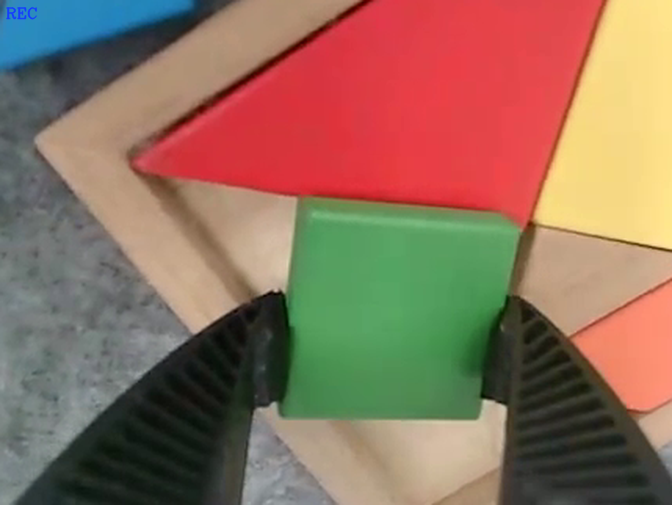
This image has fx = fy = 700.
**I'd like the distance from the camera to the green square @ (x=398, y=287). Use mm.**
122 mm.

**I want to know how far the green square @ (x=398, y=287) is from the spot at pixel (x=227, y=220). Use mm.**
34 mm.

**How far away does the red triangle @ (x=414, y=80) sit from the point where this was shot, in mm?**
118 mm.

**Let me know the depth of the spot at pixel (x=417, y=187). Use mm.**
125 mm.

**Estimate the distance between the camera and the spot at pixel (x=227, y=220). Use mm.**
131 mm.

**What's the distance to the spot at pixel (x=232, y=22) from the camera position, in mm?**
112 mm.

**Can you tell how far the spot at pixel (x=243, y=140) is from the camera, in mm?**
119 mm.

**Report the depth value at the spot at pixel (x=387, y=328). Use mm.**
125 mm.

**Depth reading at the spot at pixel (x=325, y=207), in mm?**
119 mm.

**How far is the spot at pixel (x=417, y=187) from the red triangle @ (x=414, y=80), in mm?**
19 mm.

